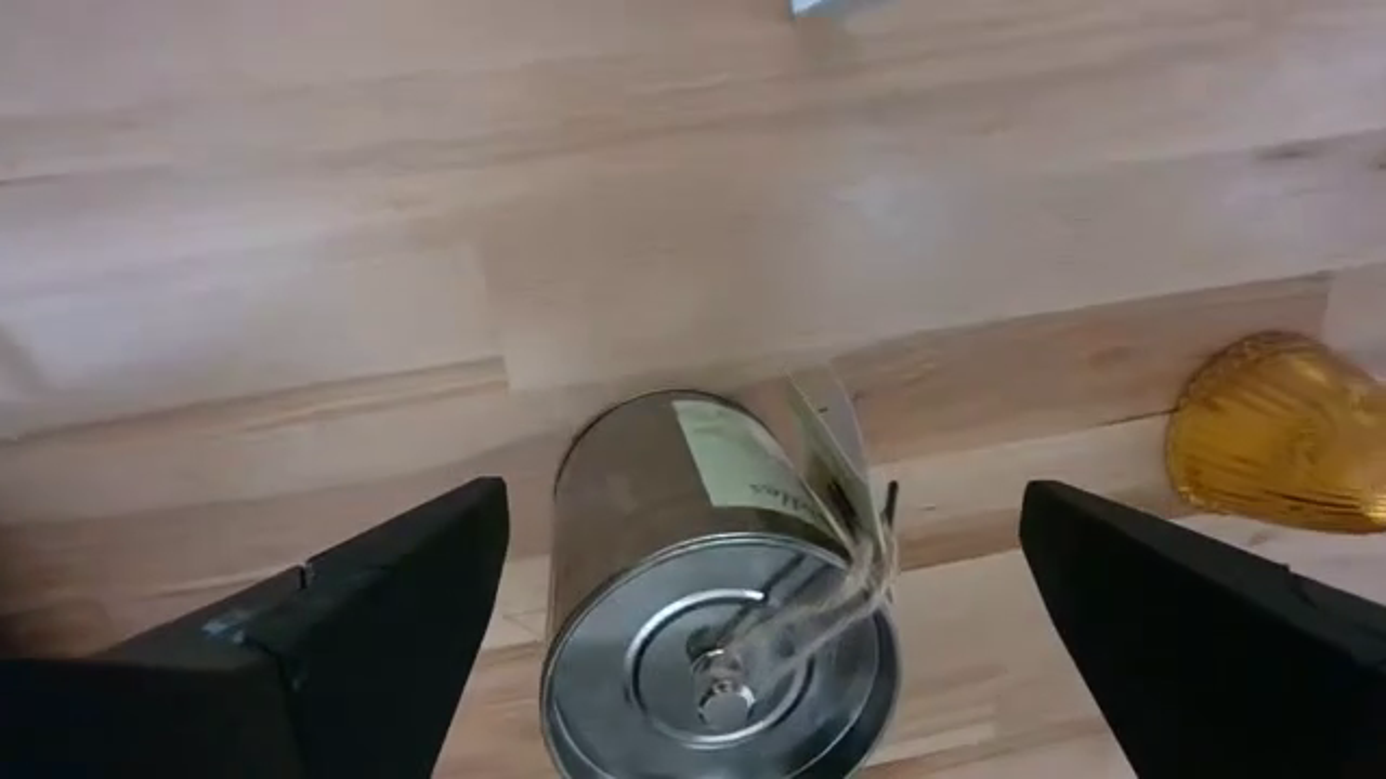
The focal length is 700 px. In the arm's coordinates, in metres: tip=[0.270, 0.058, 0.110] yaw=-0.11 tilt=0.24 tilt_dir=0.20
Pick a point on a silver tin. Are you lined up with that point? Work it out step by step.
Silver tin: at (672, 559)
Where the gripper would land: (645, 357)
Offset right in the picture ≈ -0.010 m (as if seen from straight overhead; perspective puts the point's pixel right of the landing spot)
Offset up in the picture ≈ -0.019 m
Picture right, in the arm's axes = (cos(yaw), sin(yaw)) = (cos(-0.11), sin(-0.11)) = (0.994, -0.110)
Picture up, in the arm's axes = (-sin(yaw), cos(yaw)) = (0.110, 0.994)
Move = offset right × picture right + offset up × picture up = -0.010 × (0.994, -0.110) + (-0.019) × (0.110, 0.994) = (-0.012, -0.018) m
New position = tip + move = (0.270, 0.058) + (-0.012, -0.018) = (0.258, 0.040) m
Distance to move = √((-0.012)² + (-0.018)²) = 0.022 m
Lined up (within 0.02 m)? 0.022 ≥ 0.02, so no
